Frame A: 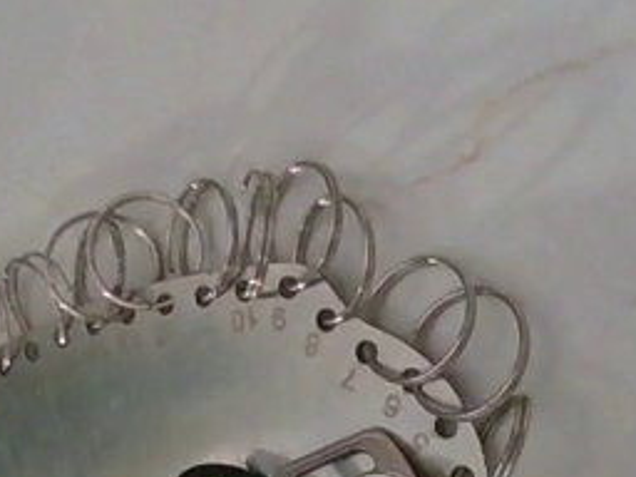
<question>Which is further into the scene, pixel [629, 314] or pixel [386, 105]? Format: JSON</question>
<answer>{"value": "pixel [386, 105]"}</answer>
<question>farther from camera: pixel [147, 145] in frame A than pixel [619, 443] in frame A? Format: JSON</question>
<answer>{"value": true}</answer>
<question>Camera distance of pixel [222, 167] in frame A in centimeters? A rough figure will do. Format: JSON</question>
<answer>{"value_cm": 20}</answer>
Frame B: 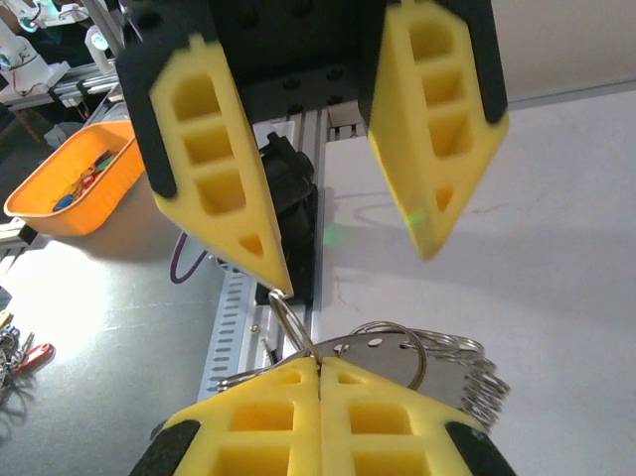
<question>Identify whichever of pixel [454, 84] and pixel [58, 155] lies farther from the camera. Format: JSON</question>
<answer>{"value": "pixel [58, 155]"}</answer>
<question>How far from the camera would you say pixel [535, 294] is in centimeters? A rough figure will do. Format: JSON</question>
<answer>{"value_cm": 39}</answer>
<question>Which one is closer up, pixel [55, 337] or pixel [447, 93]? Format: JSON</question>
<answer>{"value": "pixel [447, 93]"}</answer>
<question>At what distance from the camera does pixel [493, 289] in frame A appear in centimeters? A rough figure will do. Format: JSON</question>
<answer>{"value_cm": 16}</answer>
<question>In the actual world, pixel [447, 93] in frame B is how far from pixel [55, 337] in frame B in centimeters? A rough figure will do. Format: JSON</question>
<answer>{"value_cm": 57}</answer>
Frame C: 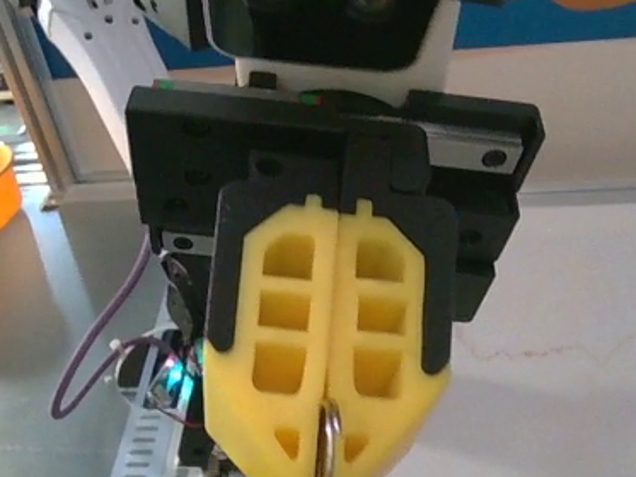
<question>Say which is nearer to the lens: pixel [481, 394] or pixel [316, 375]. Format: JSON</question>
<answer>{"value": "pixel [316, 375]"}</answer>
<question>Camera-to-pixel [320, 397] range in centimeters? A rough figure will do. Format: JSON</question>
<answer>{"value_cm": 13}</answer>
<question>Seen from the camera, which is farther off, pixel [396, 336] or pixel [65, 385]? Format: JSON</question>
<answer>{"value": "pixel [65, 385]"}</answer>
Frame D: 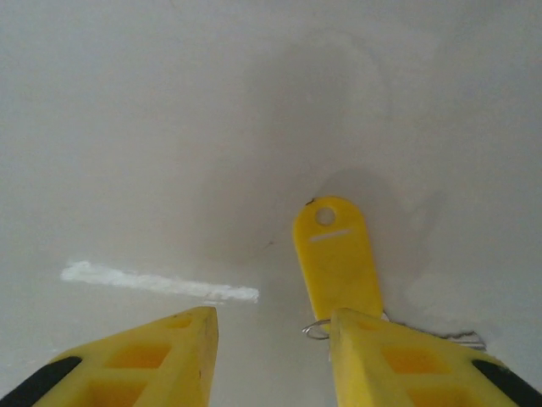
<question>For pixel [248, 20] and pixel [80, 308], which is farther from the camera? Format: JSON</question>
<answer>{"value": "pixel [80, 308]"}</answer>
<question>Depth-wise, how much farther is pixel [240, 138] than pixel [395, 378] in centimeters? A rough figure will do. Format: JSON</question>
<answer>{"value_cm": 4}</answer>
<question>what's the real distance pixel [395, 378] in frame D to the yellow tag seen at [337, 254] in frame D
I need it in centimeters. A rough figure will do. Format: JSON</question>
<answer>{"value_cm": 5}</answer>
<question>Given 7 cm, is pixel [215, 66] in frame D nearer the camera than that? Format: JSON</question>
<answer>{"value": false}</answer>
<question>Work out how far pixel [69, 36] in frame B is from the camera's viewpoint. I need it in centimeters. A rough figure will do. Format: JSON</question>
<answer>{"value_cm": 105}</answer>
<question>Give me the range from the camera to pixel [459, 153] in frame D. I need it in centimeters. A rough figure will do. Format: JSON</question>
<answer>{"value_cm": 9}</answer>
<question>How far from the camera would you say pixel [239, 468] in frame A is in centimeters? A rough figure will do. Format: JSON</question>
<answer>{"value_cm": 17}</answer>
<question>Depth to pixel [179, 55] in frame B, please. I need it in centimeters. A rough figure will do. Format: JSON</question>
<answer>{"value_cm": 9}</answer>
